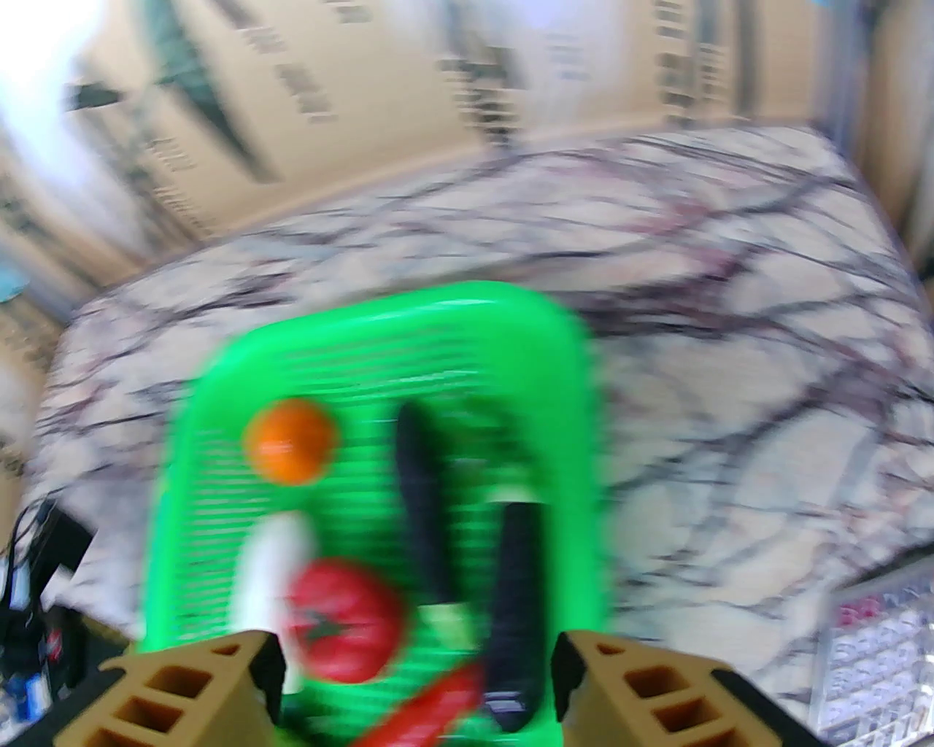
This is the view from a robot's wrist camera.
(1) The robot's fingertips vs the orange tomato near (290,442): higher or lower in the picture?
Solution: The robot's fingertips are lower in the picture.
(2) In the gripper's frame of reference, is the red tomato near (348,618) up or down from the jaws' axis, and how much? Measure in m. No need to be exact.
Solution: The up/down move of the end effector in its own frame that lines it up with the red tomato near (348,618) is 0.14 meters down.
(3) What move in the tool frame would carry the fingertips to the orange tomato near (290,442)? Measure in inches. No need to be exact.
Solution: In the gripper's frame, the offset from the fingertips to the orange tomato near (290,442) is 4 inches left, 4 inches down and 8 inches forward.
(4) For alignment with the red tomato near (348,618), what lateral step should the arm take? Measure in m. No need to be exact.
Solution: From here, 0.04 meters left.
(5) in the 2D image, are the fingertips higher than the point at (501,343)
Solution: No.
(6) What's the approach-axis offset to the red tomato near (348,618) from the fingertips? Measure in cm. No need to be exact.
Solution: The red tomato near (348,618): 10 centimeters.
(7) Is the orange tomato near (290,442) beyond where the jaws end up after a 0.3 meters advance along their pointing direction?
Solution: No.
